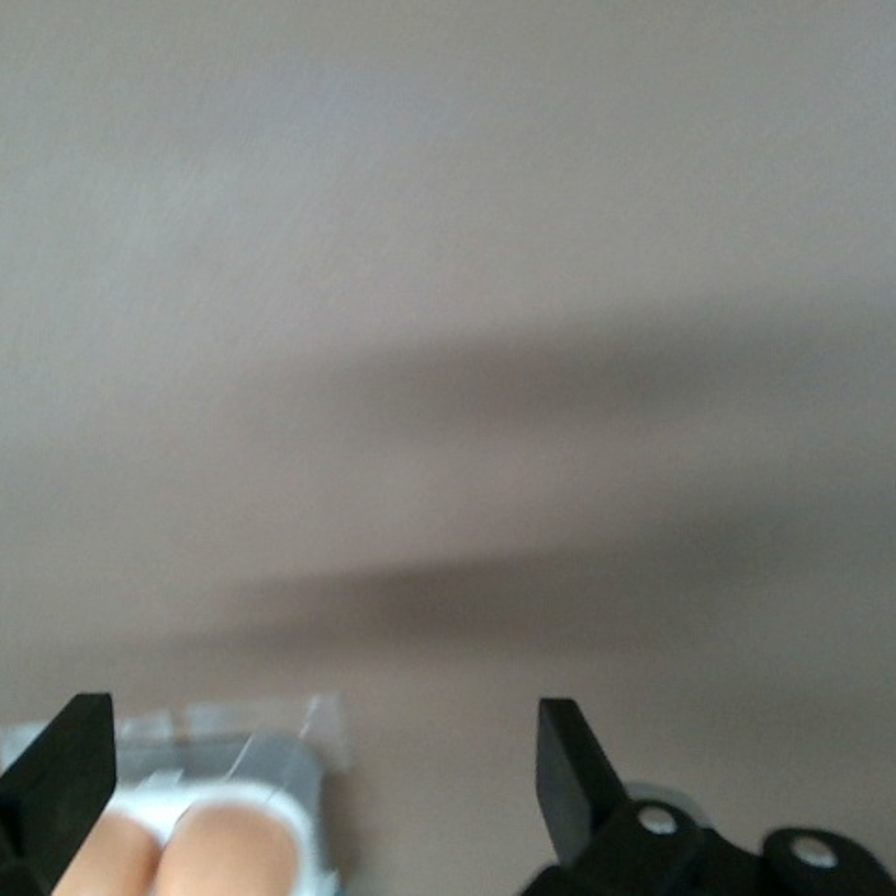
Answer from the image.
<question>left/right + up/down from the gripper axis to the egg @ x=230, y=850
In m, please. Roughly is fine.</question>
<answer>It's 0.03 meters left and 0.07 meters down.</answer>
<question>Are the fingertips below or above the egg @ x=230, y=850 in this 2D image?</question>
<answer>The fingertips appear above the egg @ x=230, y=850 in the 2D image.</answer>
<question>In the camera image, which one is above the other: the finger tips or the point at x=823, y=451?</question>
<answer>The point at x=823, y=451 appears above the finger tips in the camera image.</answer>
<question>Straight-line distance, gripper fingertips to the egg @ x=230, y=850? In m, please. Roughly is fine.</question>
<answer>Looks like 0.09 meters.</answer>
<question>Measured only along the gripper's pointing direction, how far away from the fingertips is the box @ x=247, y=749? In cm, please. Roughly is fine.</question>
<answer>Roughly 8 centimeters ahead of the tips.</answer>
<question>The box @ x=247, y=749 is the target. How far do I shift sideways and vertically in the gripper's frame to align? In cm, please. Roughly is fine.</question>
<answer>Shift 4 centimeters left and 6 centimeters down.</answer>
